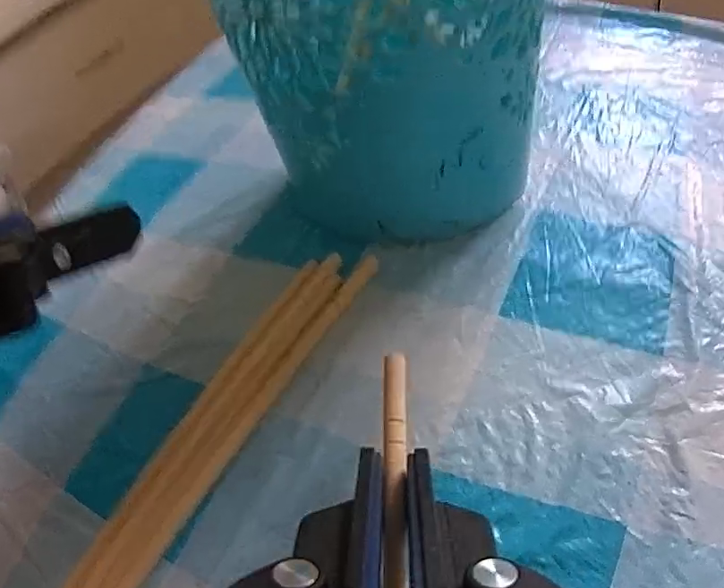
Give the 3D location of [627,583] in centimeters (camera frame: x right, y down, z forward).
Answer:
(6.4, 6.9, 10.8)

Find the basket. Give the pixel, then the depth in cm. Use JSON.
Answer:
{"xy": [379, 29], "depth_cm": 13.5}

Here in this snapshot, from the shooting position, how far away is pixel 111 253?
0.536 ft

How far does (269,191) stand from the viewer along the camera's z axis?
0.792 feet

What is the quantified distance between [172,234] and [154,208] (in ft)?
0.090

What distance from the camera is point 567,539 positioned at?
0.395 ft

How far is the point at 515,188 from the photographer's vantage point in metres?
0.203

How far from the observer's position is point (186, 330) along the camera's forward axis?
0.640ft

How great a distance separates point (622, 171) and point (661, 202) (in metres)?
0.024

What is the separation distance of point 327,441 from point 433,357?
41mm

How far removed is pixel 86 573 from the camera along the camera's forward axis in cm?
13.3

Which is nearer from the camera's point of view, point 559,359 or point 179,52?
point 559,359

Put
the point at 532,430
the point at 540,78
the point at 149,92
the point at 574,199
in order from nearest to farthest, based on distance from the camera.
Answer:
1. the point at 532,430
2. the point at 574,199
3. the point at 540,78
4. the point at 149,92

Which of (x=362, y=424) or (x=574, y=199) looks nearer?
(x=362, y=424)

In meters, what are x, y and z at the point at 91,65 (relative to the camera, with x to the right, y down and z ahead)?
(-0.628, -0.535, 1.089)

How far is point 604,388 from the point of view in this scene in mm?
147

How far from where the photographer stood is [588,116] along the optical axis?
23.9 cm

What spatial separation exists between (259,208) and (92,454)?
123 millimetres

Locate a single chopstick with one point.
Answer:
[394,401]
